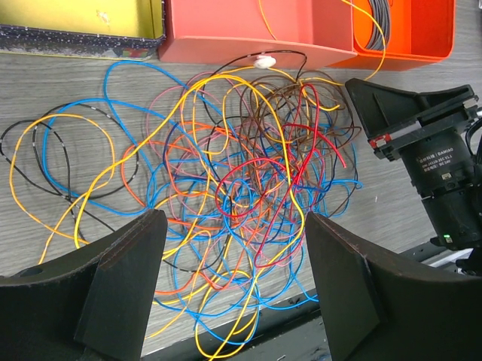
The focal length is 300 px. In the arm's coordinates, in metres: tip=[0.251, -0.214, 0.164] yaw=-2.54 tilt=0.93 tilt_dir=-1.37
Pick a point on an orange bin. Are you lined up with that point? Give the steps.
Orange bin: at (422, 22)
Going straight down, the gripper lands at: (163, 195)
Gap right in the picture ≈ 0.350 m
Gap up in the picture ≈ 0.228 m
Picture right, in the arm's axes = (cos(yaw), sin(yaw)) = (cos(-2.54), sin(-2.54)) = (-0.824, -0.566)
Picture up, in the arm's axes = (-sin(yaw), cos(yaw)) = (0.566, -0.824)
Move = gap right × picture right + gap up × picture up = 0.350 × (-0.824, -0.566) + 0.228 × (0.566, -0.824) = (-0.159, -0.386) m
New position = tip + move = (0.251, -0.214) + (-0.159, -0.386) = (0.092, -0.600) m
Length of the move = √((-0.159)² + (-0.386)²) = 0.417 m
Lined up (within 0.02 m)? 0.417 ≥ 0.02, so no
